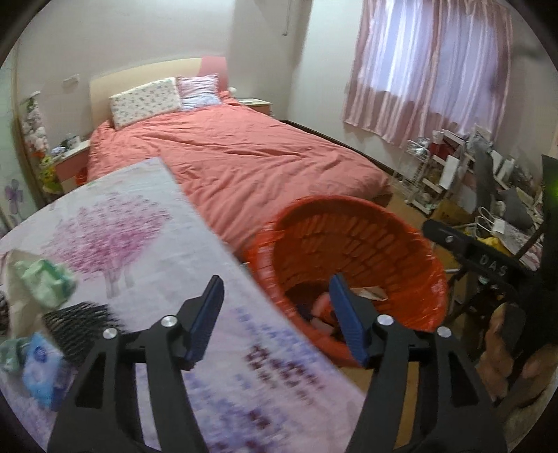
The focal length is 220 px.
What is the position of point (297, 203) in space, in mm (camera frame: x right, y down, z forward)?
(28, -37, 321)

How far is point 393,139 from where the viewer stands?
185.9 centimetres

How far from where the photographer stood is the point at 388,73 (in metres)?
1.581

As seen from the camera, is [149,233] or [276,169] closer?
[149,233]

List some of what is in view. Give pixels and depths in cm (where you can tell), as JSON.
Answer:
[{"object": "green packet", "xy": [44, 282]}, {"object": "blue packet", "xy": [40, 369]}, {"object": "black hairbrush", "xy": [78, 322]}, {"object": "table", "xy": [146, 223], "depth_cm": 24.6}]

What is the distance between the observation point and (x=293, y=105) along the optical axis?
2734 millimetres

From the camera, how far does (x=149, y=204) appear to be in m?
0.274

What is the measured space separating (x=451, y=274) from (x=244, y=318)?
4.918 feet

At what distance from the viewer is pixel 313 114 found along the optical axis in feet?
8.522

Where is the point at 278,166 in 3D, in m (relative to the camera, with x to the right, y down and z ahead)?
(-0.002, -0.278, 0.940)

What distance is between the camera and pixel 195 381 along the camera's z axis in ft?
0.418

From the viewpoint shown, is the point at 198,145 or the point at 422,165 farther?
the point at 422,165

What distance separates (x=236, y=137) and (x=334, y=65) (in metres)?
1.914

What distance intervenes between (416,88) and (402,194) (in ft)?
3.678

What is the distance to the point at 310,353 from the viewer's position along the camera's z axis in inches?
6.13

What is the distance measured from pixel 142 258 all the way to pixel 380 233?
1.207 ft

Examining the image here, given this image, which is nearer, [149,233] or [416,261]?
[149,233]

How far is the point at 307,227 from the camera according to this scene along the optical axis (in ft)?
1.176
